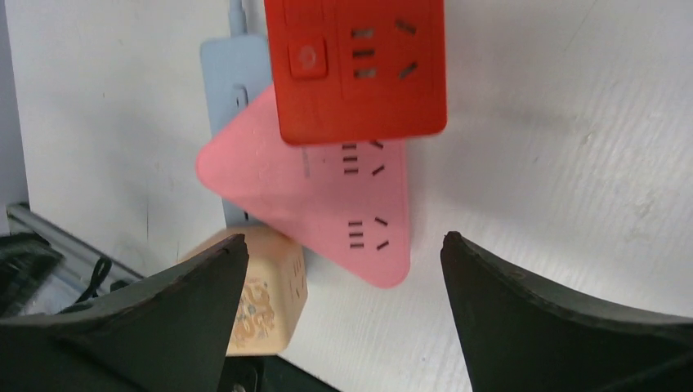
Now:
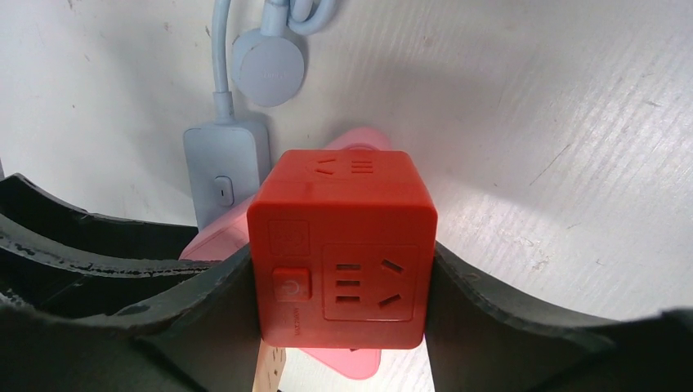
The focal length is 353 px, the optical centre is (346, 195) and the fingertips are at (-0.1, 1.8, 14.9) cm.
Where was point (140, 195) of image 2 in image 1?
[165, 172]
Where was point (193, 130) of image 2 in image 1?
[209, 44]
